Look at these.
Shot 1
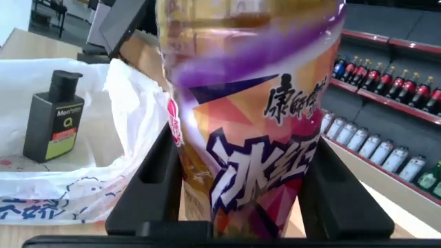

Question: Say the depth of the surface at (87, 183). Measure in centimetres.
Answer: 25.1

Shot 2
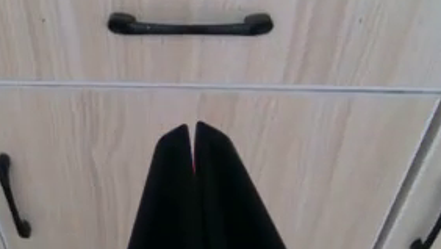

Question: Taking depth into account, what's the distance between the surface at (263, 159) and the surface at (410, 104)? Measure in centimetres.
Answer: 11.7

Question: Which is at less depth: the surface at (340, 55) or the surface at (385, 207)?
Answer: surface at (340, 55)

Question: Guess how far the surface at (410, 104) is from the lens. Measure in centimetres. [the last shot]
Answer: 40.2

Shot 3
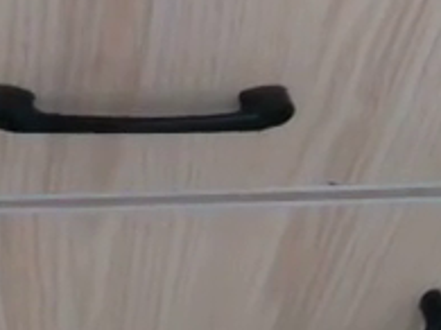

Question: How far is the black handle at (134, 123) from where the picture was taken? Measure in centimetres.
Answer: 28.5

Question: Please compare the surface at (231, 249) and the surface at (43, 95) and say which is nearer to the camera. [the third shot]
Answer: surface at (43, 95)

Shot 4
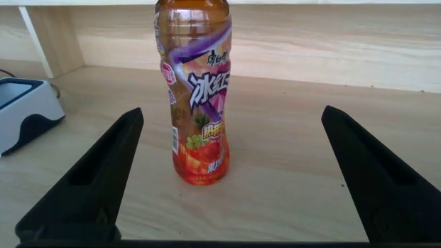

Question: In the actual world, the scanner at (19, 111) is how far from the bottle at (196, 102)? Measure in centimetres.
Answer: 27.3

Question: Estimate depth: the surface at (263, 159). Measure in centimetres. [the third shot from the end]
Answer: 42.9

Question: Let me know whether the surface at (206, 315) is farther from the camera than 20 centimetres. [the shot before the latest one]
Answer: Yes

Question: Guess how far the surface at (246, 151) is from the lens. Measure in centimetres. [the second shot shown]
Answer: 41.9

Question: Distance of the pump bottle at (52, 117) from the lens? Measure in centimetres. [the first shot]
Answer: 30.3

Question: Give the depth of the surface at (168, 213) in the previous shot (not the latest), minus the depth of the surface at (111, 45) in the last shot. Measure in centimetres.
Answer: -24.0

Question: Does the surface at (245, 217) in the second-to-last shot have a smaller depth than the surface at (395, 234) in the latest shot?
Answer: No

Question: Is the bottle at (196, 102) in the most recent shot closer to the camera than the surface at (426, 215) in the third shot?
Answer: Yes

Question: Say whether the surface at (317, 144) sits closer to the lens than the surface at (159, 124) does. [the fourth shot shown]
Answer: Yes

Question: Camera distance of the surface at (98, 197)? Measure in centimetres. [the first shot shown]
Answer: 27.0

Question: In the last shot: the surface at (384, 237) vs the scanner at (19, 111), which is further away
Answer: scanner at (19, 111)

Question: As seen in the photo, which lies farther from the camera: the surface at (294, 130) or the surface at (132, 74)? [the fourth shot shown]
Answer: surface at (132, 74)

